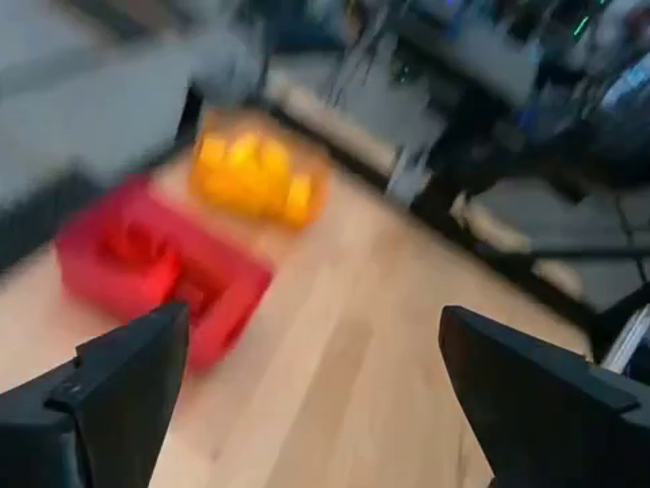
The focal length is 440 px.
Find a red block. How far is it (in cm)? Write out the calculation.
Position in the image: (141, 259)
Opposite edges: (79, 215), (242, 332)
Size in pixels = sqrt((242 - 79)^2 + (332 - 215)^2) = 201 px
Actual size: about 19.0 cm
Depth = focal length * actual size / size in pixels = 440 * 19.0 / 201 = 41.6 cm
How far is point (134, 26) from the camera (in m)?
2.490
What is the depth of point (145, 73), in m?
2.228
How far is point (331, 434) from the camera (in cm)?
44.2
